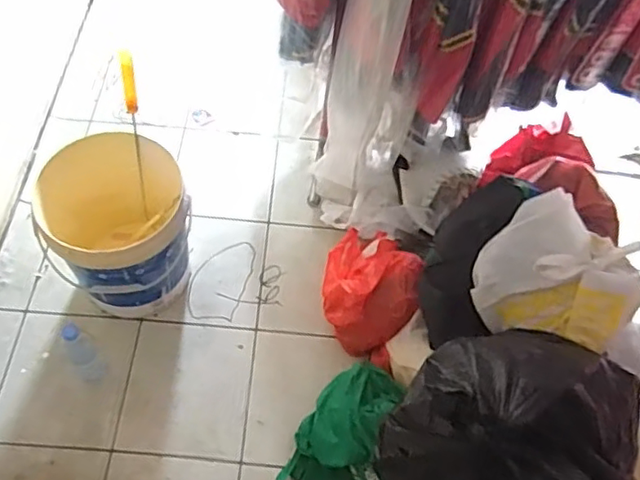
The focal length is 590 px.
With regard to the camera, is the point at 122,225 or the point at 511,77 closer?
the point at 511,77

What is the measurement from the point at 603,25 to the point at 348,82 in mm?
503

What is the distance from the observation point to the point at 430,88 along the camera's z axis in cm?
126.6

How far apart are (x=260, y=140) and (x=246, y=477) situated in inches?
37.67

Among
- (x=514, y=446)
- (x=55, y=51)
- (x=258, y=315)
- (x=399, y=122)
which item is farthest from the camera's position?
(x=55, y=51)

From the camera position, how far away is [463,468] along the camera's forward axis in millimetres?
1019

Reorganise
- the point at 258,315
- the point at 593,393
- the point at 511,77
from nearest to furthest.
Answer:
the point at 593,393 < the point at 511,77 < the point at 258,315

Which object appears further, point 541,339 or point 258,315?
point 258,315

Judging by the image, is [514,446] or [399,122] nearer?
[514,446]

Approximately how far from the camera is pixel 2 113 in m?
1.48

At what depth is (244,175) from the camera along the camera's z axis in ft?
5.72

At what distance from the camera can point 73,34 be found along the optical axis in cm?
188.4

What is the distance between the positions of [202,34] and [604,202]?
153.8cm

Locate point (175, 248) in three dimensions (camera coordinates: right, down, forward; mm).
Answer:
(-318, 19, 1292)

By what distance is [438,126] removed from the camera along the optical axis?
1.39m

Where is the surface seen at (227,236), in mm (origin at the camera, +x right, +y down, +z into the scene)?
(-258, -10, 1634)

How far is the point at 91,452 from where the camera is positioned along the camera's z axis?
1.32 m

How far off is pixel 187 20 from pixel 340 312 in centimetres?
139.2

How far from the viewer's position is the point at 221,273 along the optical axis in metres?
1.58

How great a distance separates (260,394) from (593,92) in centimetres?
141.7

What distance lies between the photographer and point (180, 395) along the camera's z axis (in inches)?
54.99

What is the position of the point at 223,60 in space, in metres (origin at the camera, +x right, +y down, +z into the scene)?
(-0.362, -0.669, 2.198)

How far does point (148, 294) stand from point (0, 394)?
0.42 metres
